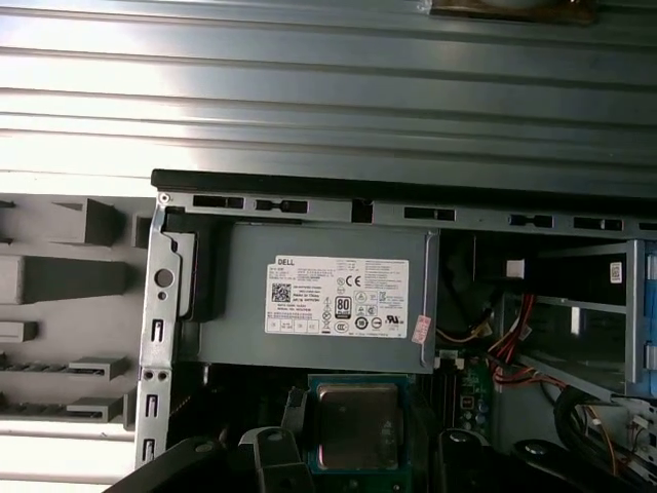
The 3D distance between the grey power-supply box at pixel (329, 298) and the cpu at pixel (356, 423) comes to eight centimetres.
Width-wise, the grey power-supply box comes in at eight centimetres.
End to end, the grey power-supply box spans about eleven centimetres.
